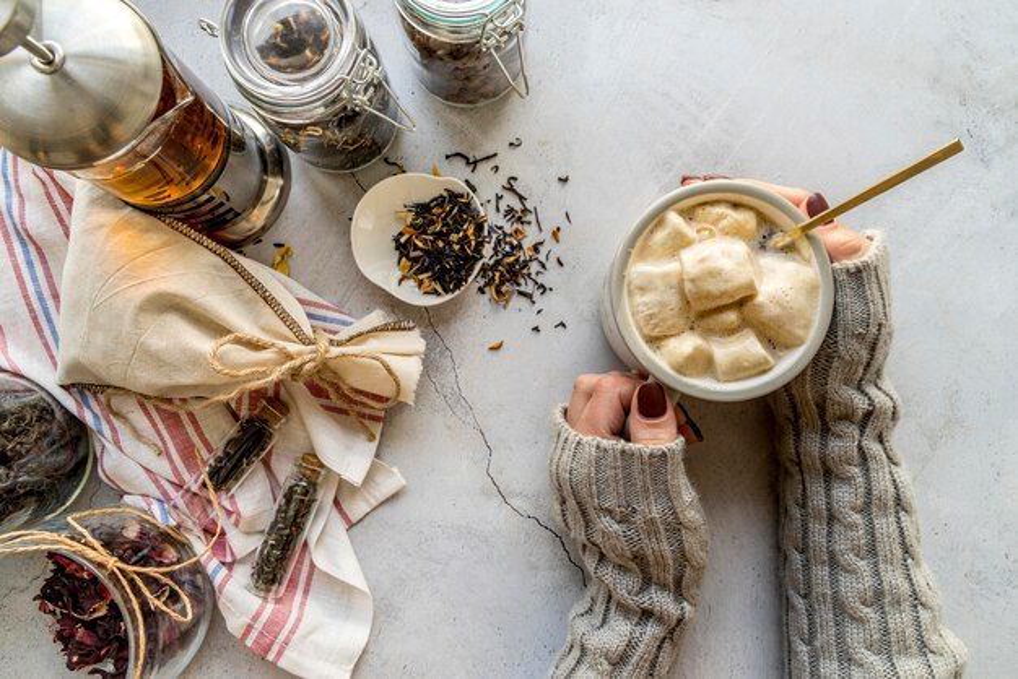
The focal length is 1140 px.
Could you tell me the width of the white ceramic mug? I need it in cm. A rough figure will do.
10 centimeters or so.
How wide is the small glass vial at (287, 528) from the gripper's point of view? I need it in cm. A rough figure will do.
Looks like 2 centimeters.
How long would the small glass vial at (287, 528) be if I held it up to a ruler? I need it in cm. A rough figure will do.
Probably 8 centimeters.
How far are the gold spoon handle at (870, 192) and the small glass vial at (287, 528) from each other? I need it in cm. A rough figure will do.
Close to 33 centimeters.
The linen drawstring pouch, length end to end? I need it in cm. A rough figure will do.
About 18 centimeters.
